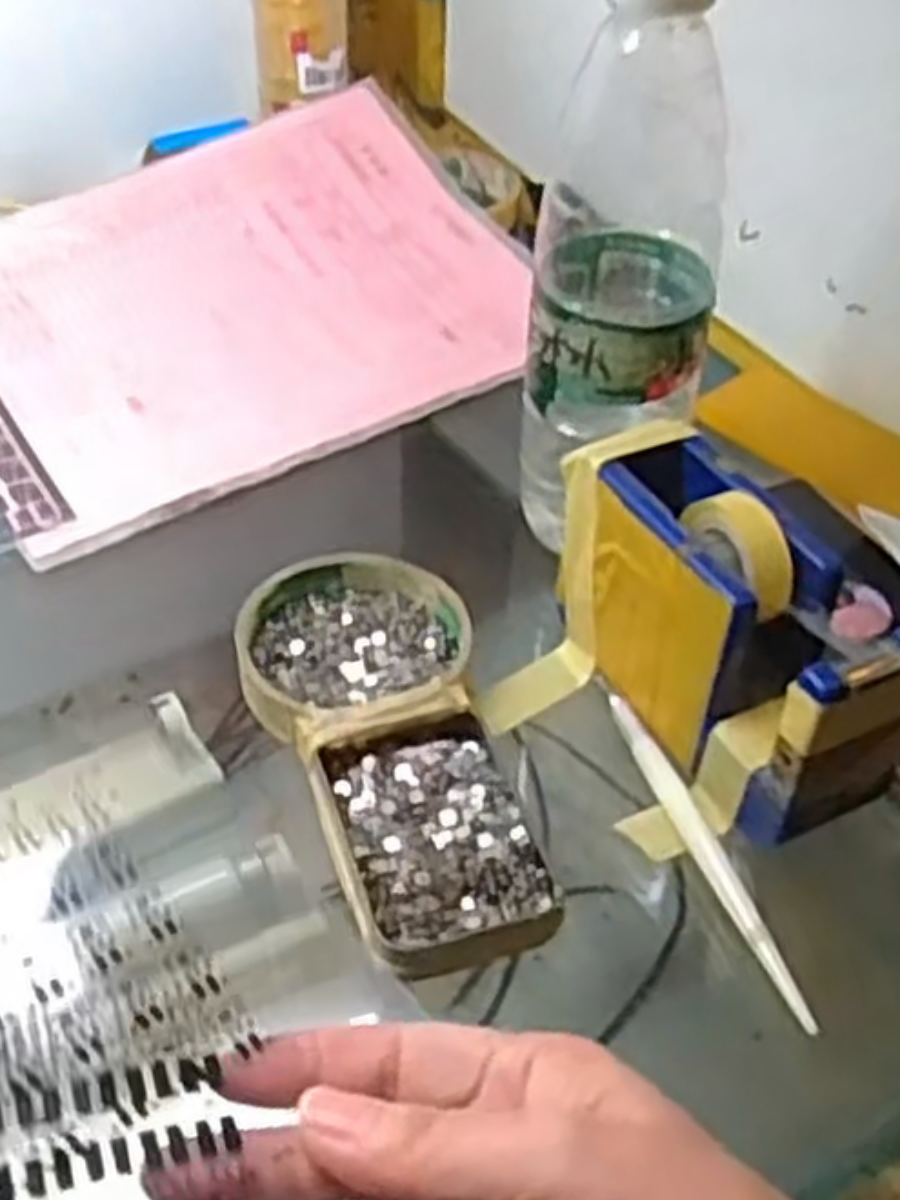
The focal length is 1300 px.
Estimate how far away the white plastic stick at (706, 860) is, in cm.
42.1
